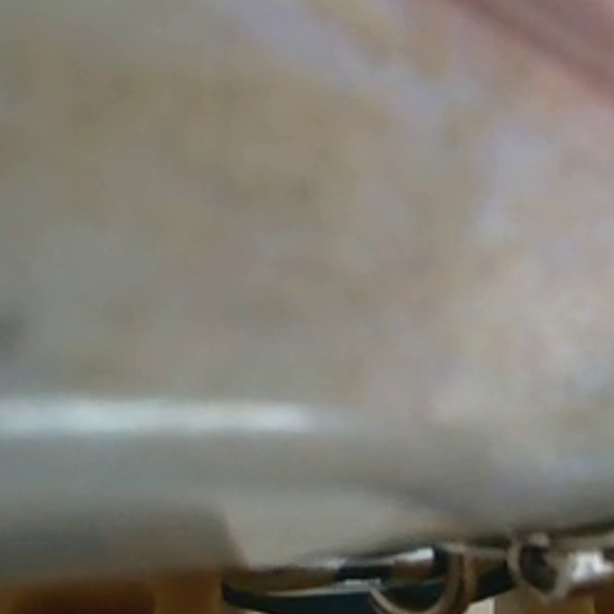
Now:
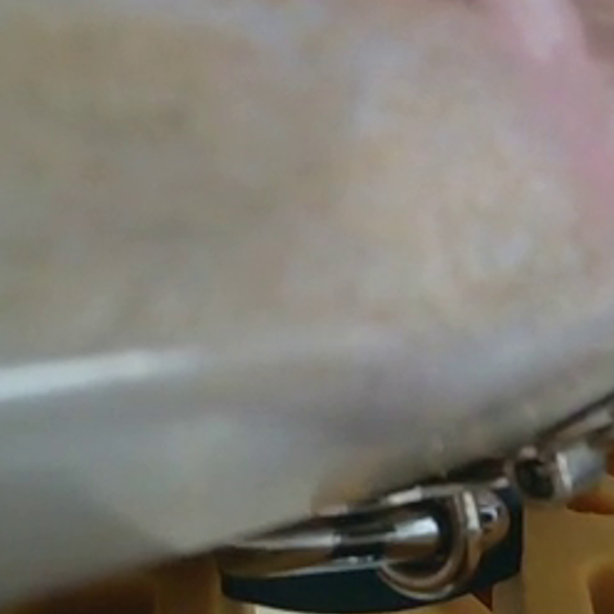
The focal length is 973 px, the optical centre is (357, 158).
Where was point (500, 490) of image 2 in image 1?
on the gripper
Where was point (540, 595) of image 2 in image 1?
on the gripper
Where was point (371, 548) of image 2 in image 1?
on the gripper
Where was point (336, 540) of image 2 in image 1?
on the gripper
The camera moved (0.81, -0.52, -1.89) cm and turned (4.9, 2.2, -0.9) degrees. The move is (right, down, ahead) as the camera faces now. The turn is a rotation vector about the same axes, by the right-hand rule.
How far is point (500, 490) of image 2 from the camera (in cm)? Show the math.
Same point in image 1: it moves with the camera, so can't triangulate
Estimated depth ≈ 7.1 cm
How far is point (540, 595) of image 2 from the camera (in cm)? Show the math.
Same point in image 1: it moves with the camera, so can't triangulate
Estimated depth ≈ 6.7 cm
